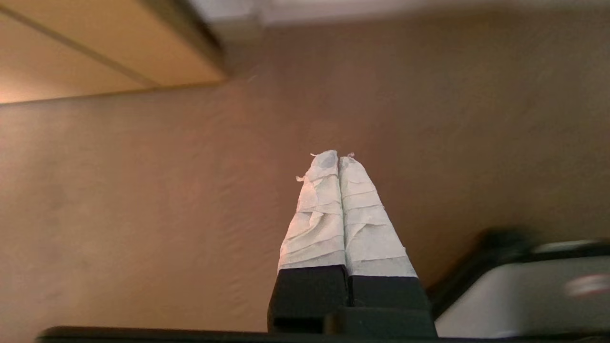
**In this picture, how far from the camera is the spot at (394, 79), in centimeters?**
67.8 cm

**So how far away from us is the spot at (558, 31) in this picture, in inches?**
25.8 in

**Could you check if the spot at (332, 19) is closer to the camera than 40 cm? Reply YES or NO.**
NO

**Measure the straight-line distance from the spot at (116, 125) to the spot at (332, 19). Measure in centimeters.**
54.5 cm

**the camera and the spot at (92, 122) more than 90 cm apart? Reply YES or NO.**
NO

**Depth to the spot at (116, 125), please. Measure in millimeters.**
709 mm

